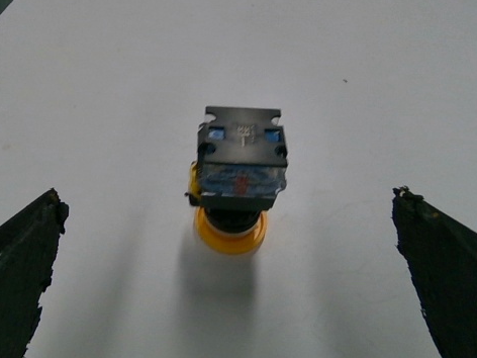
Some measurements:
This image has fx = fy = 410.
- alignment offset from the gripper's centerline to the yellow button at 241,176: Right 1 cm and down 3 cm.
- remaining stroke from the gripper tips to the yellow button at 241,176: 5 cm.
